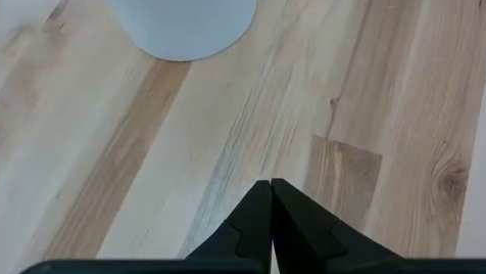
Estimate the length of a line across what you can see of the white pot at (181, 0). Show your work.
Real size ≈ 9.0 cm
Edge pixels: (110, 5), (255, 5)
Size in the image = 255 − 110 = 145 px
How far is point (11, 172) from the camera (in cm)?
21.0
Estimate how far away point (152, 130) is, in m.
0.208
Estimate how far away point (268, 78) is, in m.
0.211
